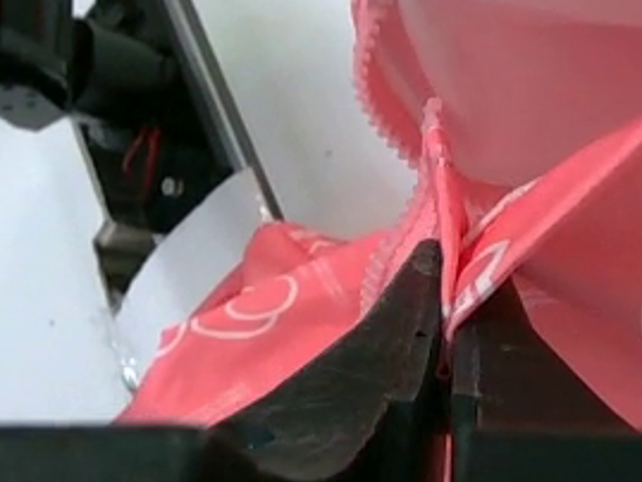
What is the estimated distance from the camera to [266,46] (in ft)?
1.884

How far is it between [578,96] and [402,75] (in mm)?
31

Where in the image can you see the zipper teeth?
(390, 115)

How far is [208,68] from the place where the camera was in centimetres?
60.3

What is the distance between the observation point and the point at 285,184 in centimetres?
54.6

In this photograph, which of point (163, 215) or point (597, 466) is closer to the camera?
point (597, 466)

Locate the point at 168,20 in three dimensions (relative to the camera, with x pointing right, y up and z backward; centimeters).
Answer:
(-9.8, 14.5, -62.6)

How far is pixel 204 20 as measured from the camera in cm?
61.8

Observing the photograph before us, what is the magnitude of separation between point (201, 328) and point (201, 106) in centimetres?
26.4

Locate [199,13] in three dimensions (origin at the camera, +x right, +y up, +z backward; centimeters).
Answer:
(-7.8, 14.9, -62.2)

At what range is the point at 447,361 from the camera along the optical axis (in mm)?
98

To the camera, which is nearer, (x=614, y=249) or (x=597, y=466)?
(x=597, y=466)

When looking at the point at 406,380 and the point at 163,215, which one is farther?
the point at 163,215

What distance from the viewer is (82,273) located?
2.190 feet

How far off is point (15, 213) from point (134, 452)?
2.402 feet

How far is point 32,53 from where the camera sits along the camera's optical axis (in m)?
0.526

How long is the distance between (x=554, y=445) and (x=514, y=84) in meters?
0.129

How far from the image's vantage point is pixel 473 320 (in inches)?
4.19
